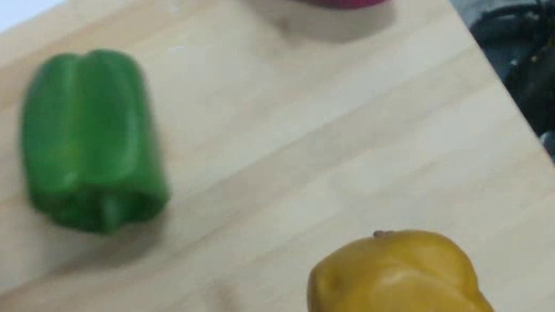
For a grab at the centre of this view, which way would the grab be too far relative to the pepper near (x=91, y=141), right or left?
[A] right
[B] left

A

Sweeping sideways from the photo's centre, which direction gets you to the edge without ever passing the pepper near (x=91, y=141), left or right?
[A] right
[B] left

A

